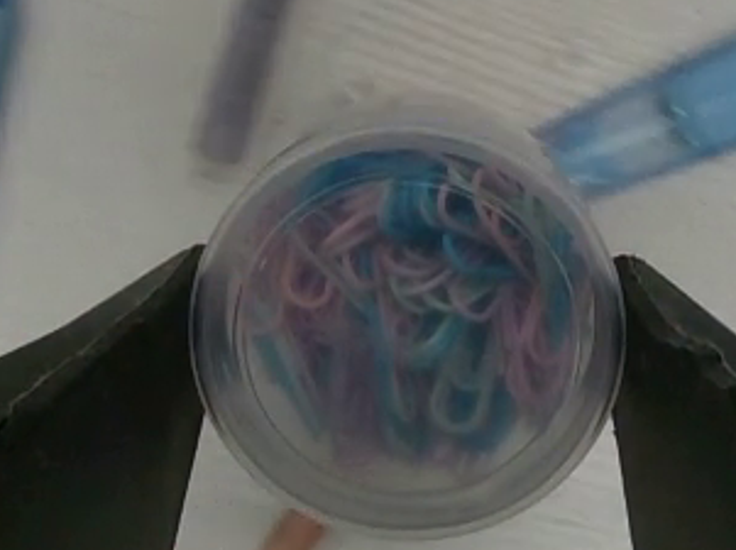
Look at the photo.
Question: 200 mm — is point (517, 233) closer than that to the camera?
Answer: Yes

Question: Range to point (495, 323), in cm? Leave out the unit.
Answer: 13.1

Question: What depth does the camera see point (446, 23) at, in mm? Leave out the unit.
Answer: 233

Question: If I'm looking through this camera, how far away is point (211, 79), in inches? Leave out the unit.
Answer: 9.4

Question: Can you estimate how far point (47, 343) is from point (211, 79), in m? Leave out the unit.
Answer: 0.143

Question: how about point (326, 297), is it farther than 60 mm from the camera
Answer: Yes

